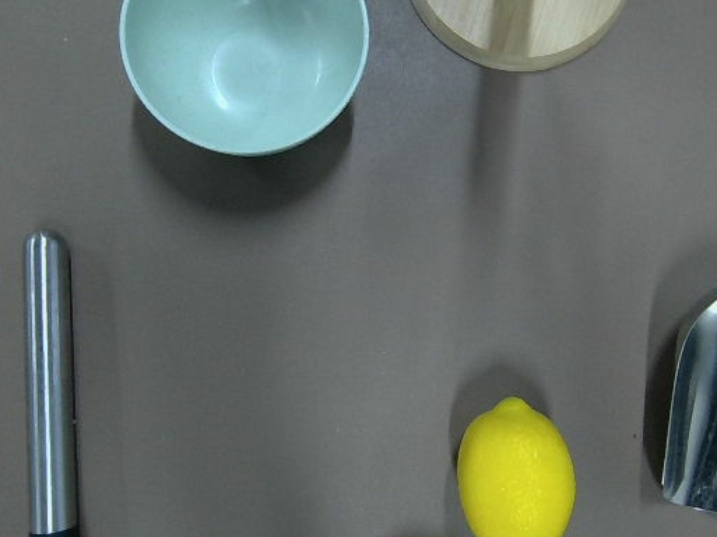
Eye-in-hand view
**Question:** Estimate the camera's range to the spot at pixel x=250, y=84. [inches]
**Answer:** about 15.8 in

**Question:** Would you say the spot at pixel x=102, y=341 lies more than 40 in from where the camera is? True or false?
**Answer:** false

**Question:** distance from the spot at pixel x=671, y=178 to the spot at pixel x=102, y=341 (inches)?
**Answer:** about 14.6 in

